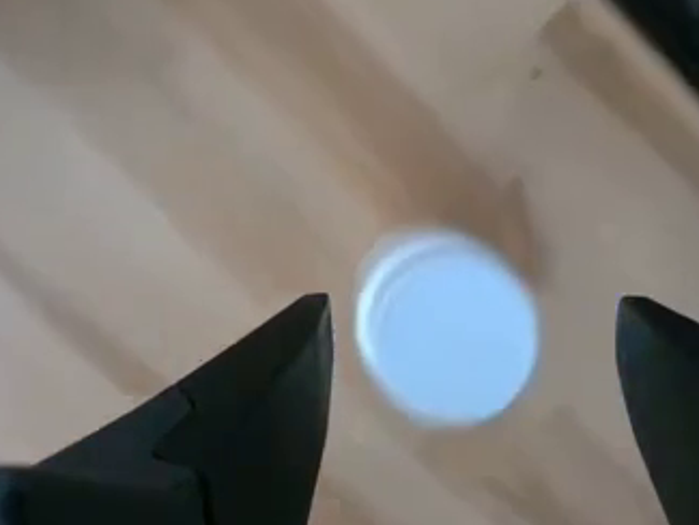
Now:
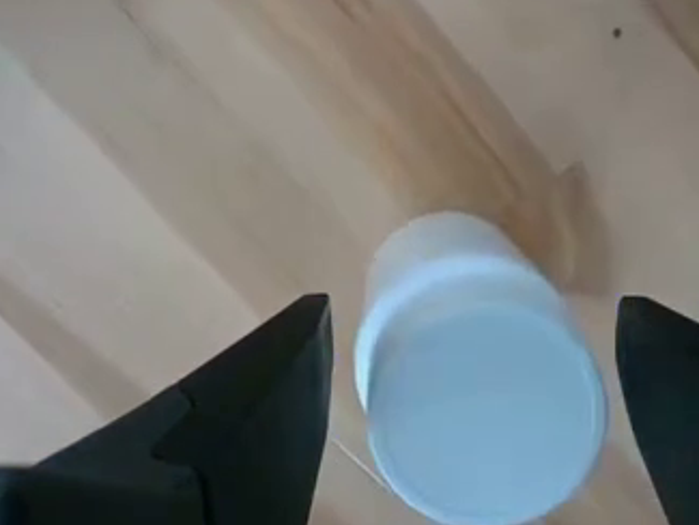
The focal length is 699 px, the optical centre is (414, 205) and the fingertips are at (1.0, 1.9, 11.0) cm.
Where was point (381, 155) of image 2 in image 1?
[359, 179]
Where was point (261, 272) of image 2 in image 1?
[270, 280]
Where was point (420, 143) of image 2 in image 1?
[389, 167]
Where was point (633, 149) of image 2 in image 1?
[558, 163]
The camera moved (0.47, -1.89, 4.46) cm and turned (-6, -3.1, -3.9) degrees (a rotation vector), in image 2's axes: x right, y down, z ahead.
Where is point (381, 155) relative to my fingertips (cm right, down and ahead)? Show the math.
Same point in image 1: (359, 179)
Lens distortion: small
With the camera's turn undone = (359, 179) rotated by (6, 3.1, 3.9) degrees = (401, 103)
Disparity in y = 103 - 155 = -52 px
Pixels from centre = 103 - 205 = -102 px
Depth = (focal length * move down - pixels from centre * move ahead) / disparity = (699 * (-1.89) - (-102) * 4.46) / (-52) = (-1321.11 - (-454.92)) / (-52) = -866.19 / (-52) = 16.7 cm
Right of the camera = (x - centre x) * depth / focal length = (381 - 414) * 16.7 / 699 = -0.8 cm
Down from the camera = (y - centre y) * depth / focal length = (155 - 205) * 16.7 / 699 = -1.2 cm
From the fingertips = (right, down, depth) - fingertips = (-0.8, -1.2, 16.7) - (1.0, 1.9, 11.0) = (-1.8, -3.1, 5.7) cm
If I closed now, would that point be between the fingertips? no
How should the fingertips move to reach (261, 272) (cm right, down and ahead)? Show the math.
Same point in image 1: (270, 280)
Lens distortion: small
With the camera's turn undone = (270, 280) rotated by (6, 3.1, 3.9) degrees = (307, 198)
Disparity in y = 198 - 272 = -74 px
Pixels from centre = 198 - 205 = -7 px
Depth = (focal length * move down - pixels from centre * move ahead) / disparity = (699 * (-1.89) - (-7) * 4.46) / (-74) = (-1321.11 - (-31.22)) / (-74) = -1289.89 / (-74) = 17.4 cm
Right of the camera = (x - centre x) * depth / focal length = (261 - 414) * 17.4 / 699 = -3.8 cm
Down from the camera = (y - centre y) * depth / focal length = (272 - 205) * 17.4 / 699 = 1.7 cm
From the fingertips = (right, down, depth) - fingertips = (-3.8, 1.7, 17.4) - (1.0, 1.9, 11.0) = (-4.8, -0.2, 6.4) cm
If I closed now, would that point be between the fingertips? no
